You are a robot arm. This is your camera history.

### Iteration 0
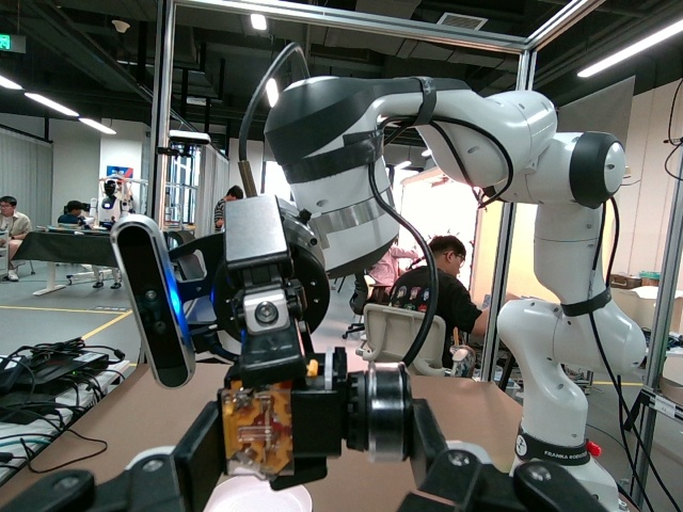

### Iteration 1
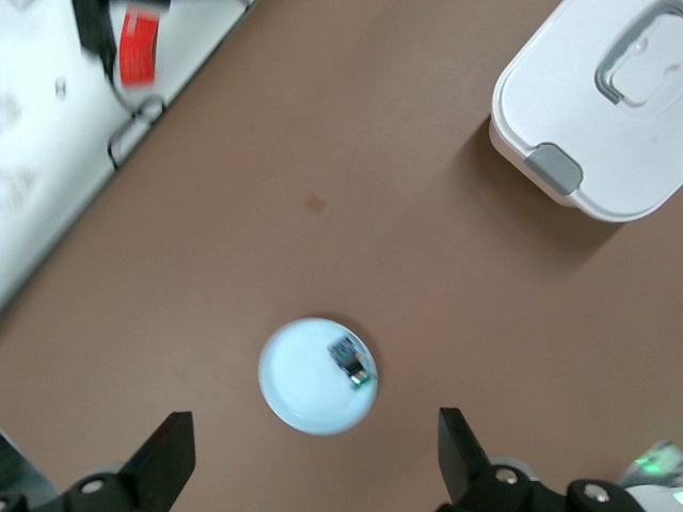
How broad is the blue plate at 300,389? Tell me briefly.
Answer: Just about 7.6 inches.
